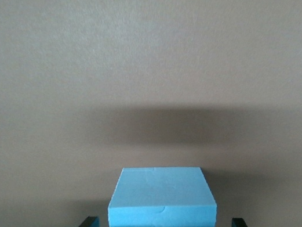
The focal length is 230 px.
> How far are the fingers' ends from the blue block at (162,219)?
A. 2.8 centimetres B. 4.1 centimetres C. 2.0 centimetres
B. 4.1 centimetres
